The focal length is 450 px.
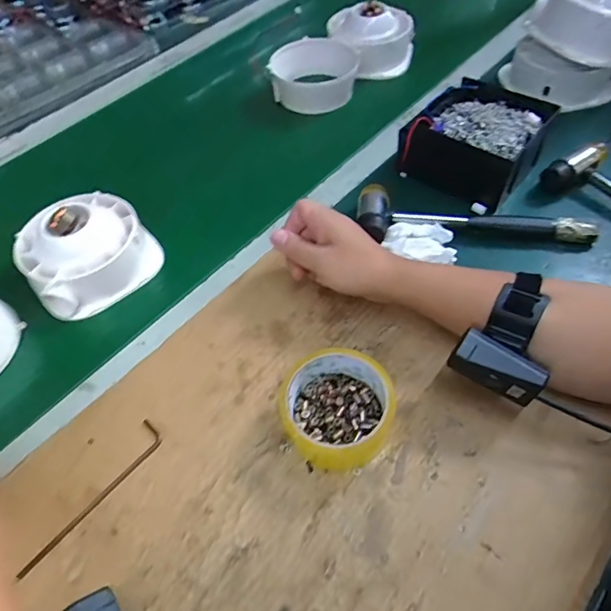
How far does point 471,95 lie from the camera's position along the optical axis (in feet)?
1.869

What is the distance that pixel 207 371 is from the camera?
1.391 ft

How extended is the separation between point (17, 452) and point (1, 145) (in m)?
0.501

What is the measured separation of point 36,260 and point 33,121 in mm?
359

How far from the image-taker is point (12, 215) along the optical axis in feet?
2.456

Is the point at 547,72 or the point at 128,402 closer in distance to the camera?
the point at 128,402

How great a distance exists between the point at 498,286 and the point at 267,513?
269 millimetres

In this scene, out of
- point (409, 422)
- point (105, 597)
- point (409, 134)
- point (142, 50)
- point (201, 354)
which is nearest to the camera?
point (105, 597)

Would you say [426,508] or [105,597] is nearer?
[105,597]

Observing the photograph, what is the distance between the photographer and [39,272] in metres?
0.472

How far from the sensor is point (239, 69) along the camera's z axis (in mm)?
987

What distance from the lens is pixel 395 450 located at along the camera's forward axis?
370mm

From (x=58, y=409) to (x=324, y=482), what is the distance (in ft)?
0.835

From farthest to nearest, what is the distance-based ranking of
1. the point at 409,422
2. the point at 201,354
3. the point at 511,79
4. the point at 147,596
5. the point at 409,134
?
the point at 511,79
the point at 409,134
the point at 201,354
the point at 409,422
the point at 147,596

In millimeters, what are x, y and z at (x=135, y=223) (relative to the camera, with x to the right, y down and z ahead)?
(-190, -92, 509)

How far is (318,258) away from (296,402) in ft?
0.437

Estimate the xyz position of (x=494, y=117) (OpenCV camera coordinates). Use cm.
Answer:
(21.7, -21.6, 52.9)

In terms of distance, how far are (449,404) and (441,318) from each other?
0.077m

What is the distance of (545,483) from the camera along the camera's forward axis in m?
0.349

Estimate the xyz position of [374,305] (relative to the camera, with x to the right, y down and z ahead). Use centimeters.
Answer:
(6.9, 0.0, 44.9)

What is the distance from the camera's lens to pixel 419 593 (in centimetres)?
30.9

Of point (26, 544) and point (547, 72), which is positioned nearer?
point (26, 544)

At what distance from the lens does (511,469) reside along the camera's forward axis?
0.356 m
